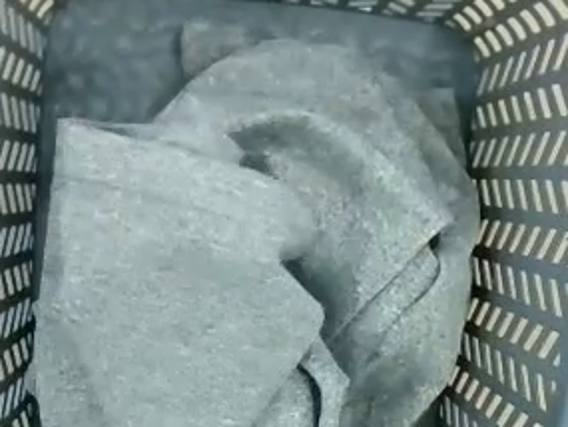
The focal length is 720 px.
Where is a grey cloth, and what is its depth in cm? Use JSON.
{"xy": [254, 298], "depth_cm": 23.9}
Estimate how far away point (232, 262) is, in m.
0.231
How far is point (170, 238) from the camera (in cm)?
23.2
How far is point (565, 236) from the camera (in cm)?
23.3
